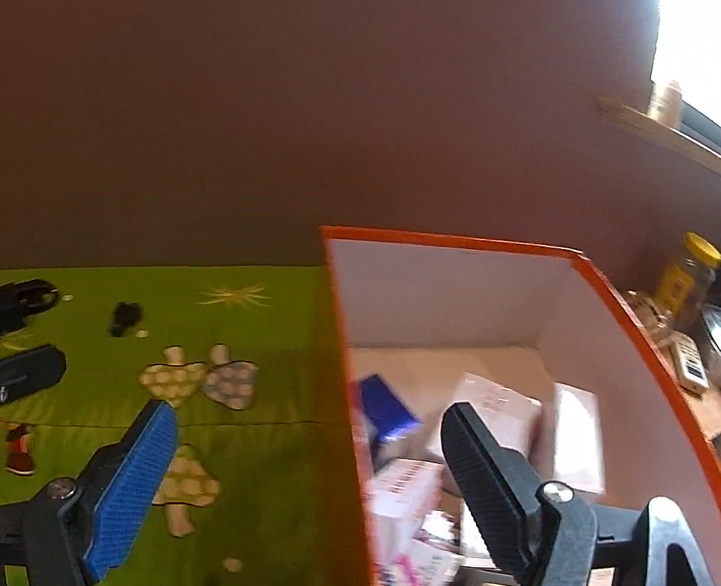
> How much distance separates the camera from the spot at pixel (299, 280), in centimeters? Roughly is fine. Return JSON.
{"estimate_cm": 41}
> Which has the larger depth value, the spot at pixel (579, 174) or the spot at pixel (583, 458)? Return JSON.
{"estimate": "spot at pixel (579, 174)"}
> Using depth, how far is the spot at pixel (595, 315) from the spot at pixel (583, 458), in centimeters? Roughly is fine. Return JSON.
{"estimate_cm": 13}
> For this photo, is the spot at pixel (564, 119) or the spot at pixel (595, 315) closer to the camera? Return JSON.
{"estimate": "spot at pixel (595, 315)"}
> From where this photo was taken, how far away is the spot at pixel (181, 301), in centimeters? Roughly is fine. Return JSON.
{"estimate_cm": 36}
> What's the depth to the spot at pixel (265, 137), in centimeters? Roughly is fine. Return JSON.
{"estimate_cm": 35}
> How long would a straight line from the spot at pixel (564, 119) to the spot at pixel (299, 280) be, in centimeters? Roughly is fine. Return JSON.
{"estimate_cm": 35}
